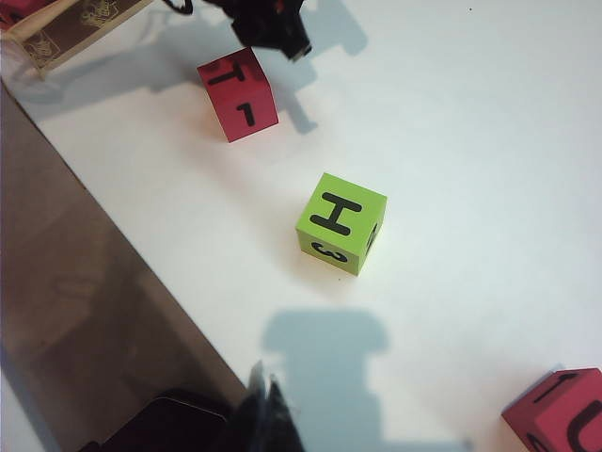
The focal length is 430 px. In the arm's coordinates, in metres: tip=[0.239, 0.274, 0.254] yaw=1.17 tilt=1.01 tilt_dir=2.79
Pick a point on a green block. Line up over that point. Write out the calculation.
Green block: pixel (340, 223)
Going straight down, the gripper lands at: (320, 422)
Gap right in the picture ≈ 0.016 m
Gap up in the picture ≈ 0.125 m
Picture right, in the arm's axes = (cos(yaw), sin(yaw)) = (cos(1.17), sin(1.17)) = (0.390, 0.921)
Picture up, in the arm's axes = (-sin(yaw), cos(yaw)) = (-0.921, 0.390)
Move = gap right · picture right + gap up · picture up = 0.016 · (0.390, 0.921) + 0.125 · (-0.921, 0.390) = (-0.109, 0.063) m
Target = tip + move = (0.239, 0.274) + (-0.109, 0.063) = (0.130, 0.337) m
Distance to move = √((-0.109)² + 0.063²) = 0.126 m
Lined up before moving (within 0.02 m)? 0.126 ≥ 0.02, so no
